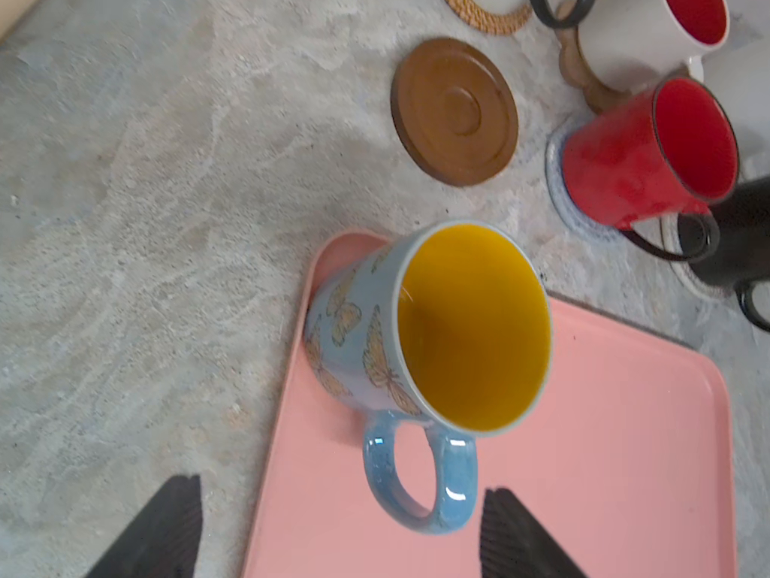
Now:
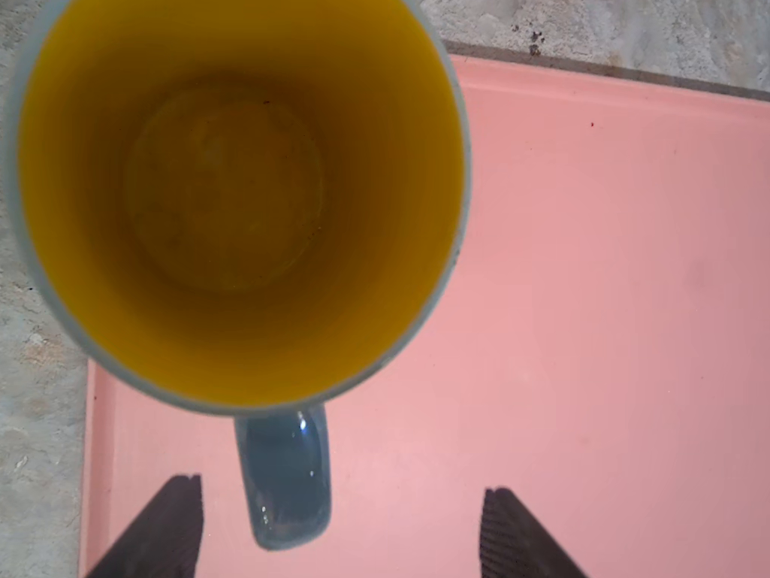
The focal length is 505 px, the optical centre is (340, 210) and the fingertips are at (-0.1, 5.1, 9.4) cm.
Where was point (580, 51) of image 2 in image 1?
[567, 290]
